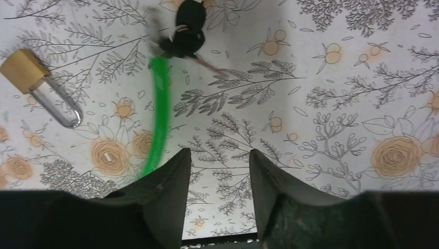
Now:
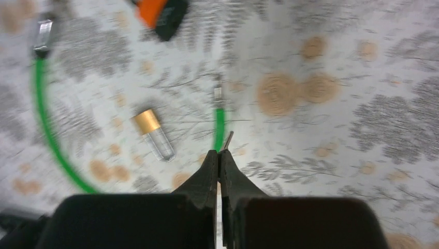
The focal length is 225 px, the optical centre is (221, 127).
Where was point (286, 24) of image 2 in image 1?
out of view
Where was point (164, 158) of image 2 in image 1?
[70, 124]
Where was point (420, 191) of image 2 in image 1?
[407, 68]
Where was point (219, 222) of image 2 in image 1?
moved
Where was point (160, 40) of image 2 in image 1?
out of view
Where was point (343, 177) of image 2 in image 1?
[309, 77]
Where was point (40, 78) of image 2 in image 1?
out of view
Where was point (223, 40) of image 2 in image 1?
out of view
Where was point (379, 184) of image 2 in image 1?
[356, 73]
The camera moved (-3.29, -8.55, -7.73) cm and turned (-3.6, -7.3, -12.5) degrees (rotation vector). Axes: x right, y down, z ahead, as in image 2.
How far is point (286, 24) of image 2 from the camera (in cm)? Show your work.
In image 1: out of view, so can't triangulate
Estimated depth ≈ 20.8 cm
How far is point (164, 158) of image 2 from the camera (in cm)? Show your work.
In image 1: (70, 124)
Lens distortion: small
Without the rotation = (70, 124) rotated by (3.6, 7.3, 12.5) degrees = (113, 83)
Disparity in y = 83 - 158 = -75 px
Pixels from centre = 83 - 127 = -44 px
Depth = (focal length * move down - pixels from centre * move ahead) / disparity = (225 * (-8.55) - (-44) * (-7.73)) / (-75) = (-1923.75 - 340.12) / (-75) = -2263.87 / (-75) = 30.2 cm
